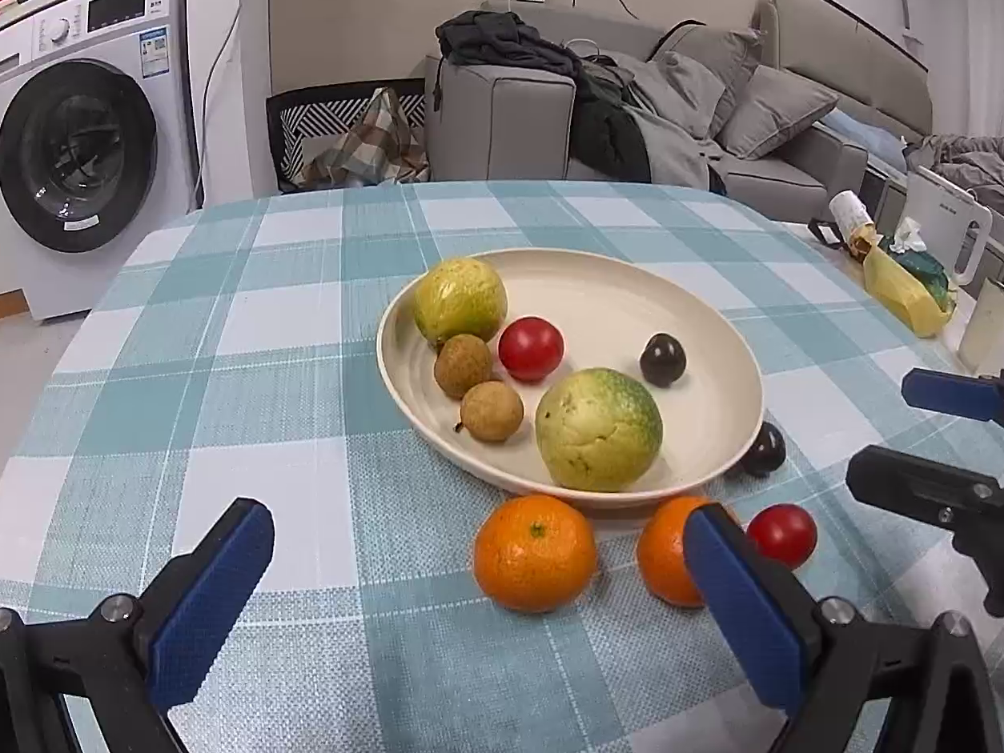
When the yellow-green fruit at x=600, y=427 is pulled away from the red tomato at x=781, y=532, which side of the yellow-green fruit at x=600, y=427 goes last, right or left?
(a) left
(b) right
b
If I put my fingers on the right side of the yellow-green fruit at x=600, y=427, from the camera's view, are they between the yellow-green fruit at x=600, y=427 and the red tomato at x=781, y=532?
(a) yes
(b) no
a
